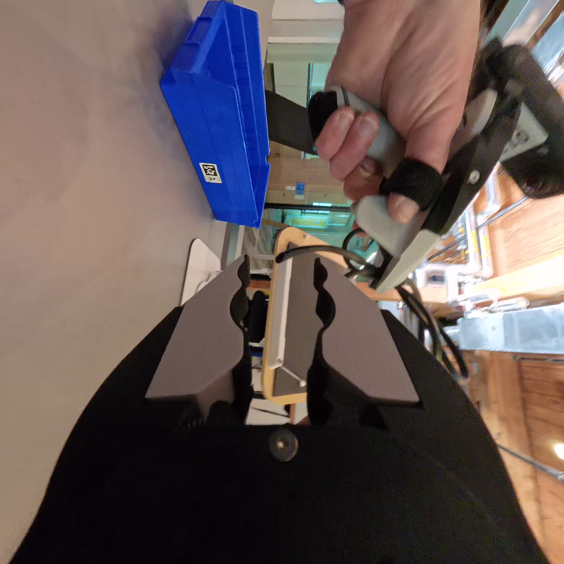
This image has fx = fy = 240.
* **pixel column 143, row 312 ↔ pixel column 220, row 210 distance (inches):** 11.0
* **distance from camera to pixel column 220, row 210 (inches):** 19.8
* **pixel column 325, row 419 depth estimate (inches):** 10.6
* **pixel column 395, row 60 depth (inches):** 5.6
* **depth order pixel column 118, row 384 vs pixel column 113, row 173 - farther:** pixel column 113, row 173
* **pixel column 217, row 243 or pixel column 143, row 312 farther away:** pixel column 217, row 243
